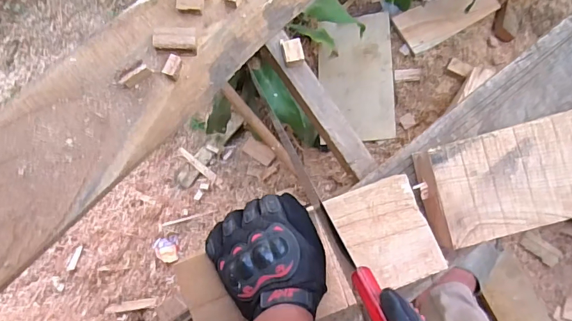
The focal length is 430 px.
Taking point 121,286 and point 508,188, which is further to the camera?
point 121,286

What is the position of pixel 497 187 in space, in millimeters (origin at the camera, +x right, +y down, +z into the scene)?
(244, 31, 495)

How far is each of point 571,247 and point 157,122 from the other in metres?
1.14

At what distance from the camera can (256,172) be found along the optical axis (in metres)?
1.39

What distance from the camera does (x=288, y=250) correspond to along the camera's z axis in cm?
44.0

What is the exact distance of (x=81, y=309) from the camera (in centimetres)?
124.1

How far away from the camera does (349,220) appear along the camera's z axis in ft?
1.61

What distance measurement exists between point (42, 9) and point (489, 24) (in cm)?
187.5

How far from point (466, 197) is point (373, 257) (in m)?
0.13

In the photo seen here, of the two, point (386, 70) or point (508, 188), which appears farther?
point (386, 70)

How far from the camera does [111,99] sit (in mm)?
569

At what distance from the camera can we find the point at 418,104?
4.148 ft

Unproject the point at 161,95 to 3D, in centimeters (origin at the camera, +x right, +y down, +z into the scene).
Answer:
(-16.5, -8.6, 56.9)

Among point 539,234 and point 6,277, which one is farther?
point 539,234

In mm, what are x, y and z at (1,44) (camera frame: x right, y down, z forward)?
(-1260, -515, 1904)

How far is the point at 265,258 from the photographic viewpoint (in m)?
0.44

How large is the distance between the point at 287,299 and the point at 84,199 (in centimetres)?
30.6

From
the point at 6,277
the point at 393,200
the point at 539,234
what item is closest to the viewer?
the point at 393,200

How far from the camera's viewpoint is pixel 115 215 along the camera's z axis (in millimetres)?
1411

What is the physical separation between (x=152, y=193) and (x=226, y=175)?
0.27 m

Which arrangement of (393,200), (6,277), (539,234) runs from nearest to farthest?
(393,200) < (6,277) < (539,234)

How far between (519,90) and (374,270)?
1.016 feet

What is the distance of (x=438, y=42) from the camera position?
130.4 centimetres
